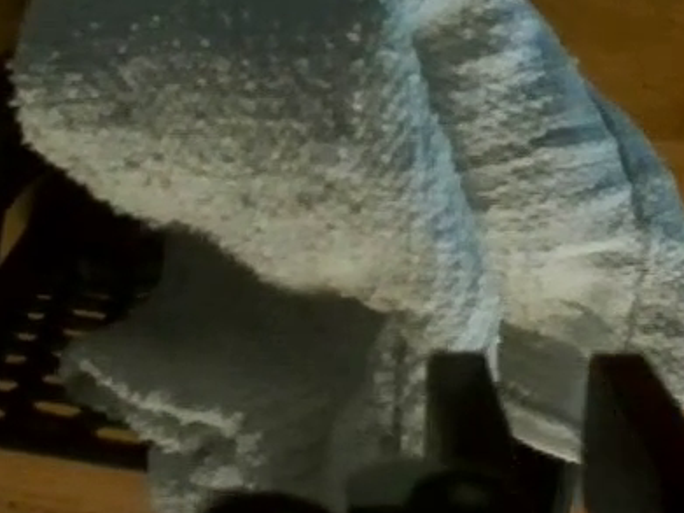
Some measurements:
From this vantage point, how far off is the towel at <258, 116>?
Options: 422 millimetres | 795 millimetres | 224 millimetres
224 millimetres
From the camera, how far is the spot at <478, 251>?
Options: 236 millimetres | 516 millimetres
236 millimetres
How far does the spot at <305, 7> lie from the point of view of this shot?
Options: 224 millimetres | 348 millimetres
224 millimetres
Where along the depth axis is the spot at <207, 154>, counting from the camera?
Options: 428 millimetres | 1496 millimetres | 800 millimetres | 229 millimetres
229 millimetres
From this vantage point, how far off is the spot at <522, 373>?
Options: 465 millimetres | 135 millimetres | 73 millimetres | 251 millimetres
251 millimetres
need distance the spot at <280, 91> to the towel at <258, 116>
6 millimetres.
